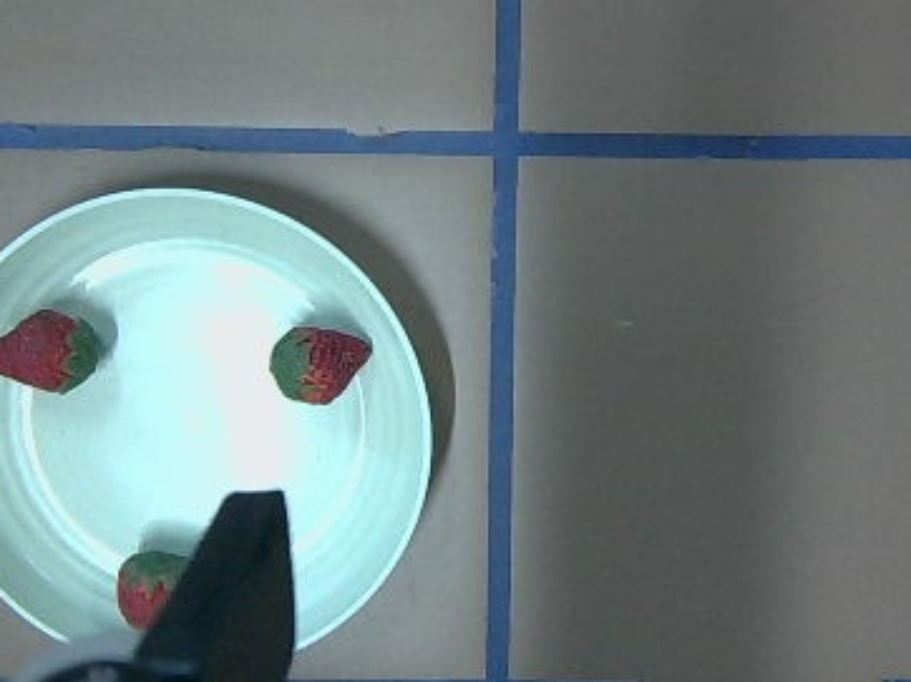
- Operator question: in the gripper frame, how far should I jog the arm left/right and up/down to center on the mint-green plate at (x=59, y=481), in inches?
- Shift 8.8 in left and 5.0 in down.
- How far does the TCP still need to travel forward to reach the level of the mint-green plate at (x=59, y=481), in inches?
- Close to 11.8 in.
